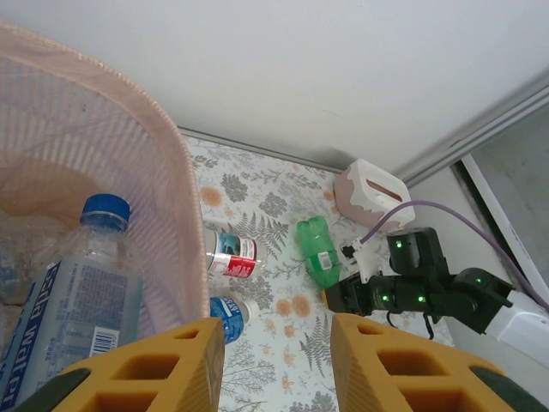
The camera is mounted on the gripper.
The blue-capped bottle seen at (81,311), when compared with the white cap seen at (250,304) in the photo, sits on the left.
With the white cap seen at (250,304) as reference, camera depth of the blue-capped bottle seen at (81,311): closer.
